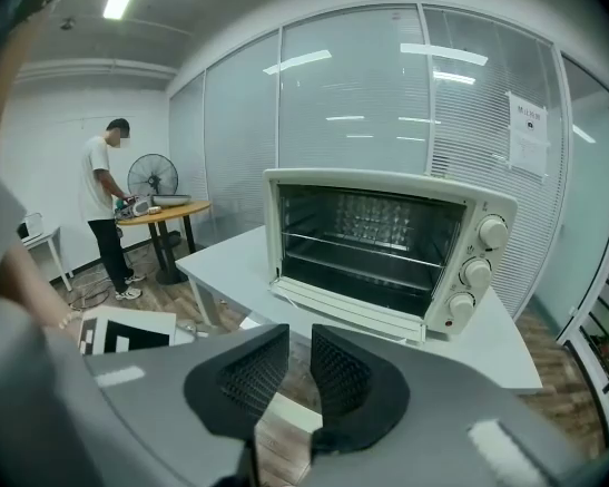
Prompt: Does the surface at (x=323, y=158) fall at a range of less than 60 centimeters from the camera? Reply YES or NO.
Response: NO.

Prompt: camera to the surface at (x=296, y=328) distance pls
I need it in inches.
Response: About 11.7 inches.

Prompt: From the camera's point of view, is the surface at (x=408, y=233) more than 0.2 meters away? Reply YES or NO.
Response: YES.

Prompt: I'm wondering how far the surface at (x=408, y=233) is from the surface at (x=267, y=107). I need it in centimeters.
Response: About 143.4 centimeters.

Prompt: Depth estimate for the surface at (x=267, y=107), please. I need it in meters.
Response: About 1.150 meters.

